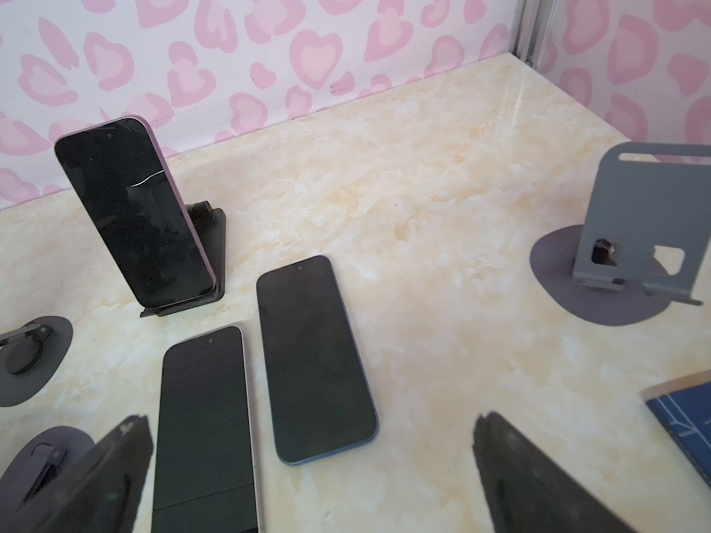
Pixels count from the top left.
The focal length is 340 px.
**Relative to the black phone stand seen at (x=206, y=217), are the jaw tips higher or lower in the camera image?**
lower

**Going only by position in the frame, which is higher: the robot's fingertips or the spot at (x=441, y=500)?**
the robot's fingertips

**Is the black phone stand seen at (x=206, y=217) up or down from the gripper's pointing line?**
down

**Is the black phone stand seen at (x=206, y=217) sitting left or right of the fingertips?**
left

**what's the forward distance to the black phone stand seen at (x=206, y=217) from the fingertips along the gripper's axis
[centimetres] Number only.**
28.4

